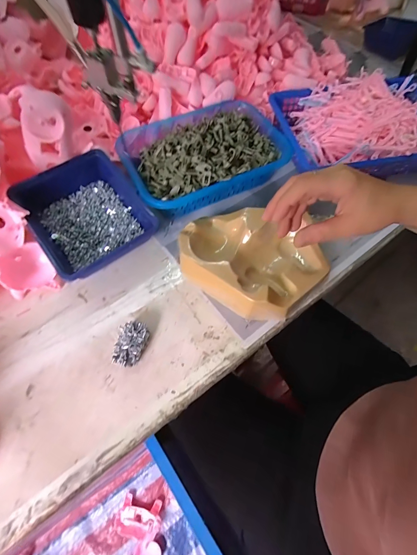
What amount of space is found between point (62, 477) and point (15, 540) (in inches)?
2.34

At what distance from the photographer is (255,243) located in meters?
0.378

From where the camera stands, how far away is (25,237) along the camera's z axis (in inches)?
13.81

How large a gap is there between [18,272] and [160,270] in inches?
7.31

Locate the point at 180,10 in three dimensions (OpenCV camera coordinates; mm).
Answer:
(-47, -456, 473)

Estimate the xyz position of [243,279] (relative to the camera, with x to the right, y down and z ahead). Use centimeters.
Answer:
(4.5, 0.3, 35.7)

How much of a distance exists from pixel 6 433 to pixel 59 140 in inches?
14.10

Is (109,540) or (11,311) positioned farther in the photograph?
(109,540)

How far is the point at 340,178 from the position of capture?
10.07 inches

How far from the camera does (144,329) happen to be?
1.121 ft

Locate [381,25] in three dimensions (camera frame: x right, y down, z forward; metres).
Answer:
(0.409, -0.595, 0.656)

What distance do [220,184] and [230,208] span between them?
6.3 centimetres

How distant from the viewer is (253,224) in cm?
37.2

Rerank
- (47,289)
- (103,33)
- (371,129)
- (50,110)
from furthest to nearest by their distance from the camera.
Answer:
(103,33), (371,129), (47,289), (50,110)

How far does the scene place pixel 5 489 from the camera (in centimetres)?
27.8

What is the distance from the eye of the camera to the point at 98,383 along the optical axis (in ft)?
1.079

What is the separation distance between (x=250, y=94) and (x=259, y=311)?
1.378 ft

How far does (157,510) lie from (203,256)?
33.16 inches

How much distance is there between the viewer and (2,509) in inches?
10.65

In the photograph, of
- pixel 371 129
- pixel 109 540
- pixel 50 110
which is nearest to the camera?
pixel 50 110

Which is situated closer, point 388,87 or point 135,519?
point 388,87

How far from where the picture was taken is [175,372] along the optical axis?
1.104 feet

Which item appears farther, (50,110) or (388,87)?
(388,87)
